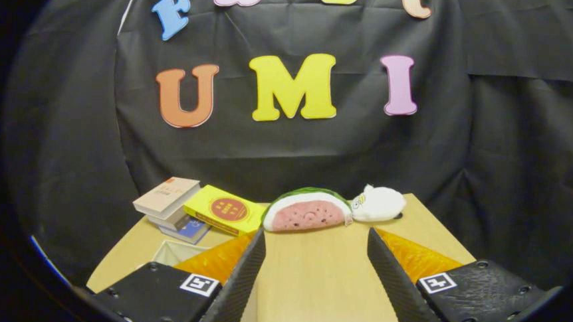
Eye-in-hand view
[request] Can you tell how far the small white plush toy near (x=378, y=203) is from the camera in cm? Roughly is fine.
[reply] approximately 65 centimetres
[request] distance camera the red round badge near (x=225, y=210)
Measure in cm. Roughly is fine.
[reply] approximately 71 centimetres
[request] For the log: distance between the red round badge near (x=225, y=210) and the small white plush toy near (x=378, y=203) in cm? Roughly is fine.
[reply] approximately 51 centimetres
